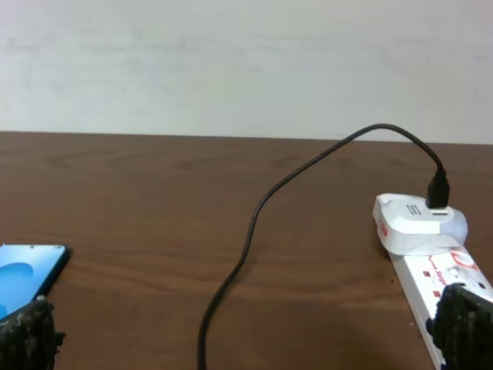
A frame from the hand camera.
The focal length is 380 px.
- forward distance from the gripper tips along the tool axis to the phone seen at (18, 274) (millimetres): 207
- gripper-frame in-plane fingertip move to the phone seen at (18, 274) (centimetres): left: 20, down: 14
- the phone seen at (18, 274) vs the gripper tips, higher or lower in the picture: higher
